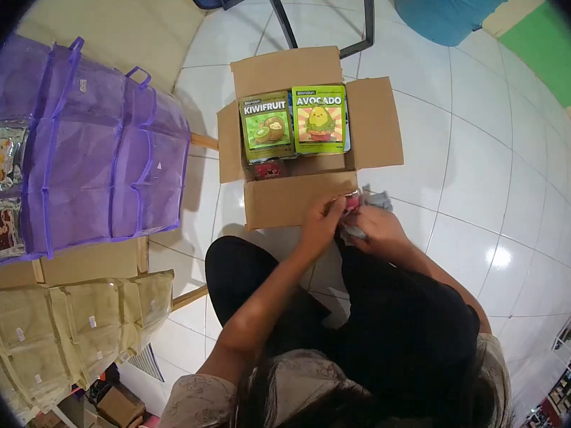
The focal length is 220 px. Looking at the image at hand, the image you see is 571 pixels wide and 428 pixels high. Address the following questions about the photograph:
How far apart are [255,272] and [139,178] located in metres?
0.313

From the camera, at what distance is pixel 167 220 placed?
0.427m

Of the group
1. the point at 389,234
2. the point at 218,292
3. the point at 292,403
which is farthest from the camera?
the point at 218,292

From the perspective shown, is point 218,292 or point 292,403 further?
point 218,292

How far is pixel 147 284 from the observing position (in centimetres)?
35.5

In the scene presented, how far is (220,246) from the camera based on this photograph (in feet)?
1.555

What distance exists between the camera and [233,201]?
0.583 meters

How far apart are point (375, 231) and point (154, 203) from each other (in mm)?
413

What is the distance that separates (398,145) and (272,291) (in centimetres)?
34.7

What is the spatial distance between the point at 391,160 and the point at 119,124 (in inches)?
19.14

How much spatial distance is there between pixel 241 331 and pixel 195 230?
383mm

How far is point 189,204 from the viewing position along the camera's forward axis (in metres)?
0.609

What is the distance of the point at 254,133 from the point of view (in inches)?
18.33

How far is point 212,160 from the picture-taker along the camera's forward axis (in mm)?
578

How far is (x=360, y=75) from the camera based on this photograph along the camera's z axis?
577mm

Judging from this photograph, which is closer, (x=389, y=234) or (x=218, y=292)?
(x=389, y=234)

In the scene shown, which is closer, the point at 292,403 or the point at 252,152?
the point at 292,403

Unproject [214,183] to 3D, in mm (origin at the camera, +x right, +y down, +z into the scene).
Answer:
(-197, -86, 587)

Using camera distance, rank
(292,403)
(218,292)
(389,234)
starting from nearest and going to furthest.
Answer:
(292,403) < (389,234) < (218,292)

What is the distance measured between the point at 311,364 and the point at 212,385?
0.134m

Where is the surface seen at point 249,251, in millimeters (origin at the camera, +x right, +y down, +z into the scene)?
(-81, 85, 483)

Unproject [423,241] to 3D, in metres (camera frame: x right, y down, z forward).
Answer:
(0.378, 0.073, 0.516)

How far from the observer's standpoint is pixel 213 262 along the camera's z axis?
0.468m
